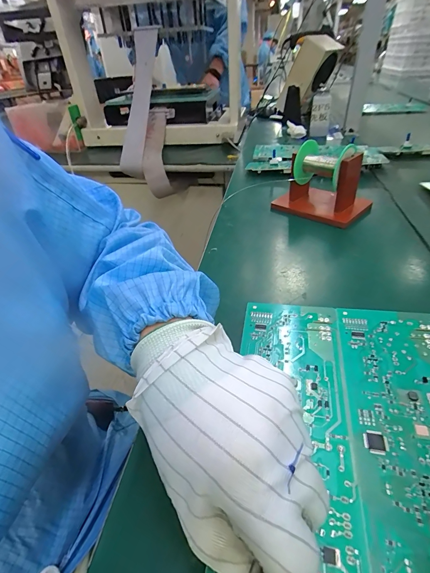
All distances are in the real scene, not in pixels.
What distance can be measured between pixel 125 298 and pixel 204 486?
0.391 feet

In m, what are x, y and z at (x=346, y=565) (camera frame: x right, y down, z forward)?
(0.068, 0.144, 0.153)

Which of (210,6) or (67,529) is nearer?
(67,529)

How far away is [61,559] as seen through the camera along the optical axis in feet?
0.685

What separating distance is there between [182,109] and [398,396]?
1.208 m

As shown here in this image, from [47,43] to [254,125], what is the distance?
933 millimetres

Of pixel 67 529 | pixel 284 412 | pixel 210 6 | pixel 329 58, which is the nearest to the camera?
pixel 284 412

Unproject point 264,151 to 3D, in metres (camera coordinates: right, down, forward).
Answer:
(0.127, -0.349, 0.771)

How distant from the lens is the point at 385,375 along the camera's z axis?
8.96 inches

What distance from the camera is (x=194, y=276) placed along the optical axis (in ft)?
0.725

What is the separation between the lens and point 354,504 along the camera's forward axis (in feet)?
0.562

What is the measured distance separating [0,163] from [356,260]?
834 millimetres

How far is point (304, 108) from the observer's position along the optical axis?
1.150 meters

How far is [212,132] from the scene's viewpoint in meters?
1.114

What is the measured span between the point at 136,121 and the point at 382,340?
113.8 centimetres

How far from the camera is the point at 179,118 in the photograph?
1.147m

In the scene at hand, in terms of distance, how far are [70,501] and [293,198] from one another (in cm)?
51.8

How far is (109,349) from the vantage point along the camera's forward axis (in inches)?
8.64

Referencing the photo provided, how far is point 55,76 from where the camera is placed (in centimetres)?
132.3

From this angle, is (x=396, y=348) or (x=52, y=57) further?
(x=52, y=57)

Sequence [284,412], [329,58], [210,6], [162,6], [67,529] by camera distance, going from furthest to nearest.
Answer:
1. [210,6]
2. [162,6]
3. [329,58]
4. [67,529]
5. [284,412]

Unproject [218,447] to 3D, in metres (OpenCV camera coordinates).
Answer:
(0.002, 0.073, 0.135)

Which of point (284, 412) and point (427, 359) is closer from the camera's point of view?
point (284, 412)
